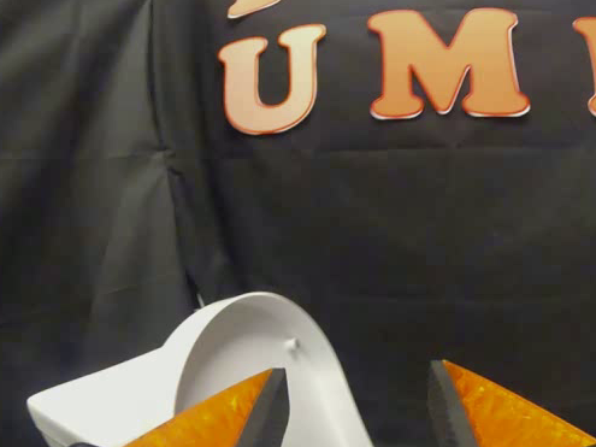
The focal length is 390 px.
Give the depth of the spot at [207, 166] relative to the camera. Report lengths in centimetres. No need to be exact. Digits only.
126

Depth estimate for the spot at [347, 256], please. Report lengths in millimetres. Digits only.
1083

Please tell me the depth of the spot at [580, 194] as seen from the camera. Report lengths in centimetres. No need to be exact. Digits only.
81

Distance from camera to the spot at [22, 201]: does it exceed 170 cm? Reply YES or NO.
NO

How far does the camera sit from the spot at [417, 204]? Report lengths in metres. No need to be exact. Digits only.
0.99

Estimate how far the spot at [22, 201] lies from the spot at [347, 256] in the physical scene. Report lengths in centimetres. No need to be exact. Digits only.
92

